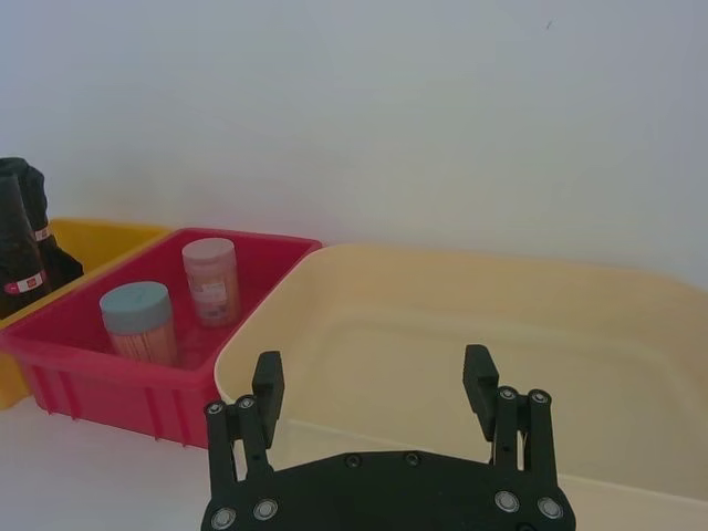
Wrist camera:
Compute the norm of the vector from the point at (679, 160) to the point at (493, 472). Measure in cm.
Answer:
37.9
Let me know the depth of the point at (575, 131). Measure in cm.
Answer:
37.9
Between the point at (55, 347) and the point at (256, 477), which is at greater depth?
Answer:
point at (55, 347)
Check if the point at (626, 443) is closer to camera than the point at (615, 329).
Answer:
yes
What's the distance from my viewpoint to the point at (493, 472) in cm?
Answer:
10.8
The point at (679, 160) is how far from the camera in cm?
Answer:
36.5
